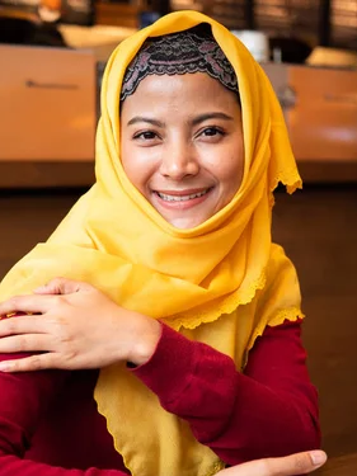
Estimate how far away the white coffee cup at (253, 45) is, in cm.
330.5
